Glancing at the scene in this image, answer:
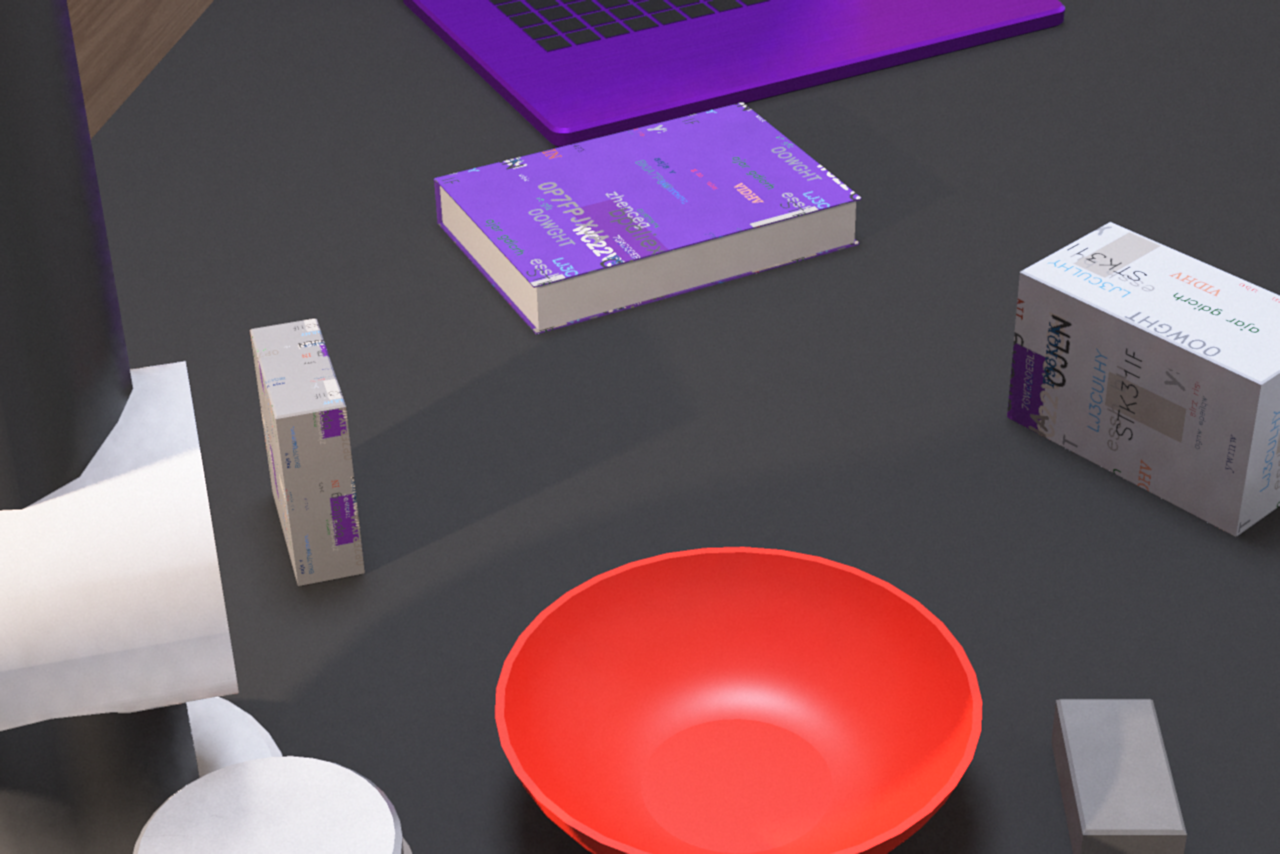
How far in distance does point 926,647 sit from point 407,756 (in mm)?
194

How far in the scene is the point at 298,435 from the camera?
857 mm

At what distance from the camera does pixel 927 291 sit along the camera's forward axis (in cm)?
107.9

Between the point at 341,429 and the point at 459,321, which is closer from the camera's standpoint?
the point at 341,429

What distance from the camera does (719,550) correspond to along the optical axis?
2.745 ft

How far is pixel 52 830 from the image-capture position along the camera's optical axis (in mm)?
697

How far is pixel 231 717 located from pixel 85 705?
121mm

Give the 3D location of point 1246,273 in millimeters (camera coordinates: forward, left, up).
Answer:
(1087, -298, 75)

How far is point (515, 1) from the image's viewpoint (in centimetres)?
134.5

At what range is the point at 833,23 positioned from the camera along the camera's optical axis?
1310mm

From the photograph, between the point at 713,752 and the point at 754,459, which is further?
the point at 754,459

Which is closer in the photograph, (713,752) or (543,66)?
(713,752)

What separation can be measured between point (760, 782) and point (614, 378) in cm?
27.7

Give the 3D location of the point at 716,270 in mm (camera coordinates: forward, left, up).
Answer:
(1085, -38, 77)

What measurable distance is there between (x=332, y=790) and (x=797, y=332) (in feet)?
1.49

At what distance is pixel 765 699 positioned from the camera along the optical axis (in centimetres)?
82.8

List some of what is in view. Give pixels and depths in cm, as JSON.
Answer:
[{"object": "book", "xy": [644, 215], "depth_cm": 109.2}, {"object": "box", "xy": [1154, 372], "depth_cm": 90.9}]

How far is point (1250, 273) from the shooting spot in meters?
1.09
